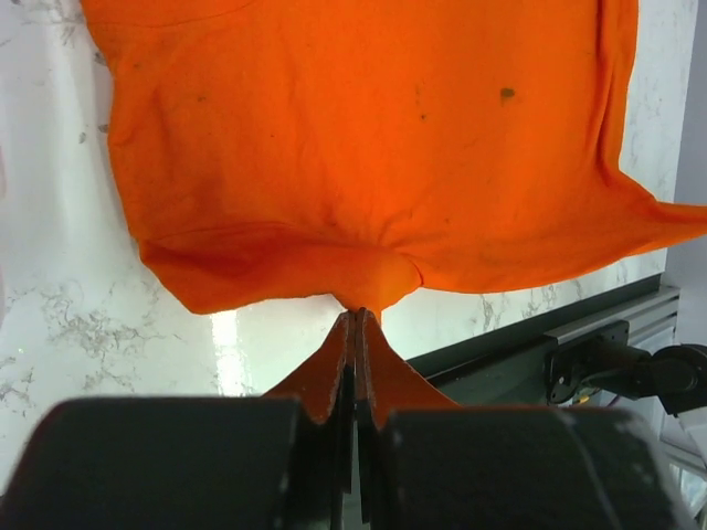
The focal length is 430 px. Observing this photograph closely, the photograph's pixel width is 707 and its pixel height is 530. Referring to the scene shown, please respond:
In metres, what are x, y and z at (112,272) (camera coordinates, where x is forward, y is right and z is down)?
(0.232, -0.134, 0.003)

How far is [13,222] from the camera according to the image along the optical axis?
0.205m

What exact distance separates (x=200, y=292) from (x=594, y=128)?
465 millimetres

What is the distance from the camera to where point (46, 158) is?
20.8 centimetres

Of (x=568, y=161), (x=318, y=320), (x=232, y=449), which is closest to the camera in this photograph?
(x=232, y=449)

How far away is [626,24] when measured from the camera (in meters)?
0.491

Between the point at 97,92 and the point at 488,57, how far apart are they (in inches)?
12.01

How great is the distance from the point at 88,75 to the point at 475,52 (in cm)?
28.9

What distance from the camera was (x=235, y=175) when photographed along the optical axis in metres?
0.257

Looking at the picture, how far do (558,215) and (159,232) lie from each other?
40.5 cm

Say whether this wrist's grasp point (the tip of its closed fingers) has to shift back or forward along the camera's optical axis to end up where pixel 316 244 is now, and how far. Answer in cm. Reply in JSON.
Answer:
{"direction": "forward", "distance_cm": 13.6}

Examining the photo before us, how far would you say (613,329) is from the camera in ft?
1.914

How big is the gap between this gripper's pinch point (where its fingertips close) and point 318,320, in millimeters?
170

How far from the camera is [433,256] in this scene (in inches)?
14.33

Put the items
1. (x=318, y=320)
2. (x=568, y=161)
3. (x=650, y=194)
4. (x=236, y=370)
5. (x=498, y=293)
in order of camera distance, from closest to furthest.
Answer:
(x=236, y=370)
(x=318, y=320)
(x=498, y=293)
(x=568, y=161)
(x=650, y=194)

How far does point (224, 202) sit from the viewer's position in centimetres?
25.6

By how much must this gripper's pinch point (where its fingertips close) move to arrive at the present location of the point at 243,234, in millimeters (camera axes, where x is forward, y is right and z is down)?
(113, -69, -38)

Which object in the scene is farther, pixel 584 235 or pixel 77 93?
pixel 584 235

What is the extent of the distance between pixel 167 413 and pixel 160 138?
235 mm

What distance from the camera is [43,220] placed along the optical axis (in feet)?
0.693

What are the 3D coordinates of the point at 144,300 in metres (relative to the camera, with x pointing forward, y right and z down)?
(0.244, -0.122, 0.019)

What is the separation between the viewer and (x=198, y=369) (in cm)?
26.9

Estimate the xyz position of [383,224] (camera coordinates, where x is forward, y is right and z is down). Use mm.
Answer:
(331, 18, -32)

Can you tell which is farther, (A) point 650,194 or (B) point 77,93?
(A) point 650,194

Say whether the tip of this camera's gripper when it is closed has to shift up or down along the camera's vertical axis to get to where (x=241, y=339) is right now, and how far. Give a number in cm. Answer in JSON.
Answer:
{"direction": "down", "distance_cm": 2.9}

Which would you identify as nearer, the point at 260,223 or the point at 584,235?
the point at 260,223

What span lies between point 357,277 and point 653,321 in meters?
0.612
